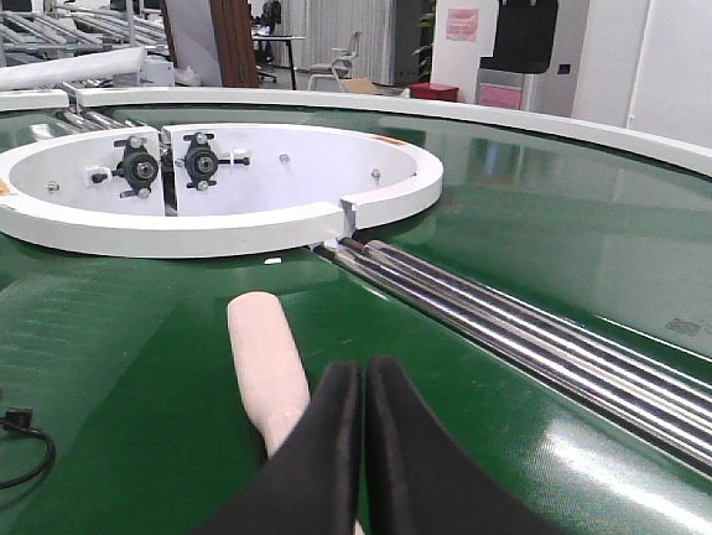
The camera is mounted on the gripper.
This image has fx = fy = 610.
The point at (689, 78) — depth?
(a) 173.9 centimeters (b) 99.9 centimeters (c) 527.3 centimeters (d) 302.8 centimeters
d
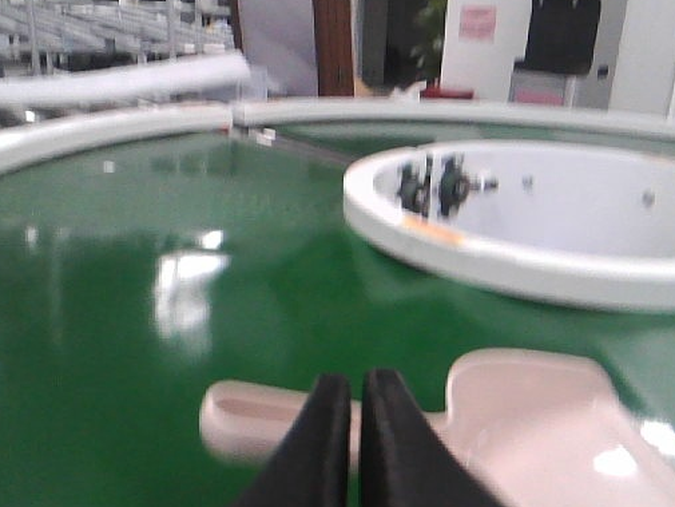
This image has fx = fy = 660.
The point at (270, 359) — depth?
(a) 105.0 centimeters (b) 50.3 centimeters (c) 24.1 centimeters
b
